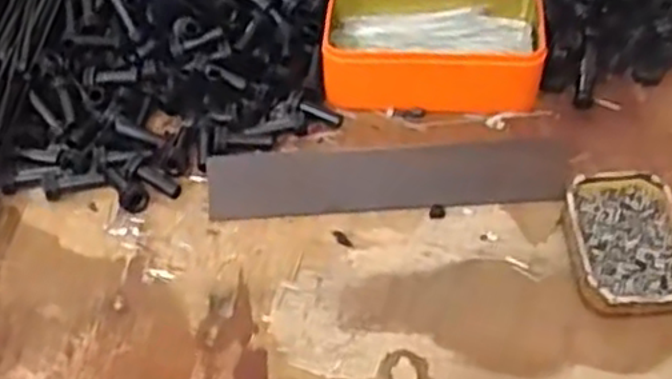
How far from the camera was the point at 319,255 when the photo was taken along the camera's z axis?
1.625 feet

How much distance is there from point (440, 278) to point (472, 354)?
1.99 inches

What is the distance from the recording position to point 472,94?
0.56 meters

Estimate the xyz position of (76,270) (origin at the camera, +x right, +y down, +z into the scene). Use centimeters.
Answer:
(-15.5, 4.8, 49.6)

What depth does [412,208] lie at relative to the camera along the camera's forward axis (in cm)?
51.2

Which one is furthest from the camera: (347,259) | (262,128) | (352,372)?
(262,128)

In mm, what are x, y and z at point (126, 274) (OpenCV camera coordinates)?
(-124, 50, 491)

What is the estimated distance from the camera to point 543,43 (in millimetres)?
543

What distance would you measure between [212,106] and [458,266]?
20.5 cm

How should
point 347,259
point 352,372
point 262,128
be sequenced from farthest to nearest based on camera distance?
point 262,128 > point 347,259 > point 352,372

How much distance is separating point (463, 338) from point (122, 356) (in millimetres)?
189

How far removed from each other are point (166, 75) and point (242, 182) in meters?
0.12

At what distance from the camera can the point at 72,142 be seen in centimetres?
54.0

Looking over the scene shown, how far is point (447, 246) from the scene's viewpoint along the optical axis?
1.626 ft

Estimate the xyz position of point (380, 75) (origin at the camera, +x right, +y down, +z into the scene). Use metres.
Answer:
(0.030, -0.076, 0.558)

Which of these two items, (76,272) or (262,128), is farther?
(262,128)

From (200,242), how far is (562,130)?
9.54 inches

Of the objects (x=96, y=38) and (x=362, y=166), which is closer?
(x=362, y=166)

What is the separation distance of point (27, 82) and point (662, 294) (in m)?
0.41

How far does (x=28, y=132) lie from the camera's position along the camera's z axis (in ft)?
1.82

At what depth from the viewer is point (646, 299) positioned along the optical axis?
44.7 centimetres

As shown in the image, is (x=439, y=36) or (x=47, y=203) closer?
(x=47, y=203)

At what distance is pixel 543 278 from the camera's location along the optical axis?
1.573ft
